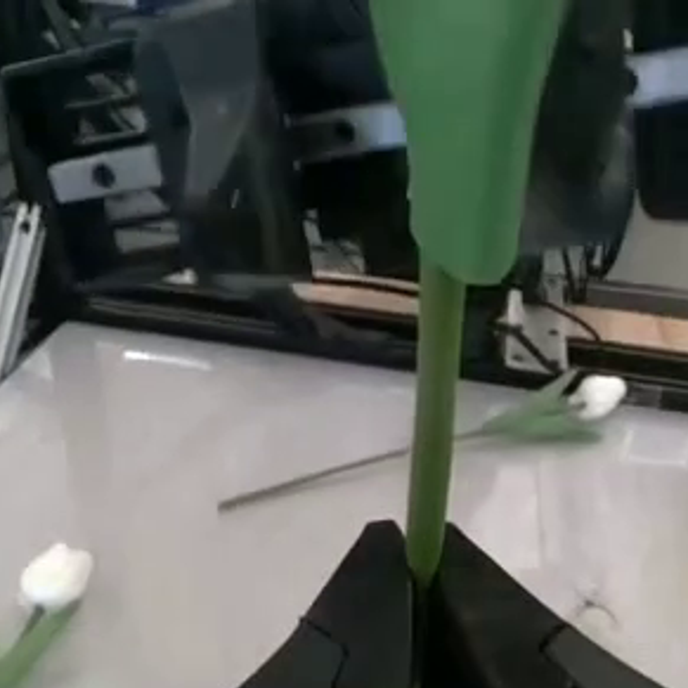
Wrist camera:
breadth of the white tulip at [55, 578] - 3 centimeters.
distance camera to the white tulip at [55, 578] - 41 centimeters.
